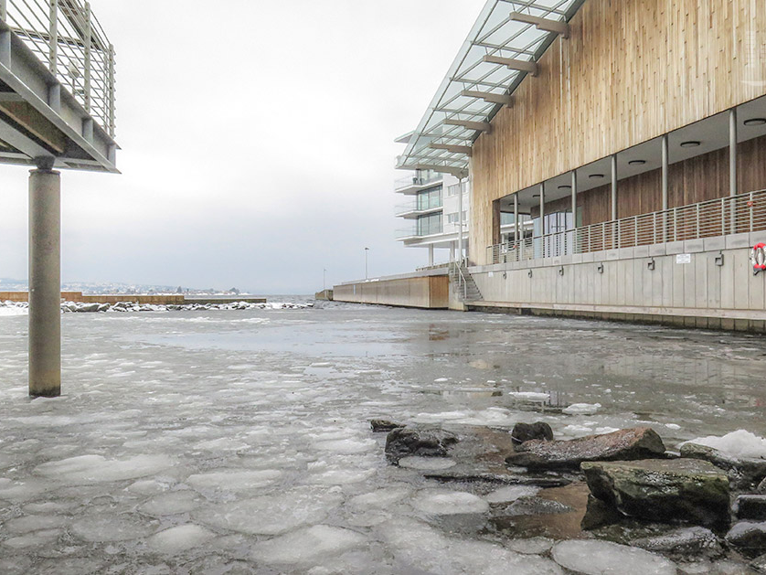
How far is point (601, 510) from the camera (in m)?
2.88
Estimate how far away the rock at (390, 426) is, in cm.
470.7
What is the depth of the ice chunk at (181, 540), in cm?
264.1
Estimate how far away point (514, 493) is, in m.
3.21
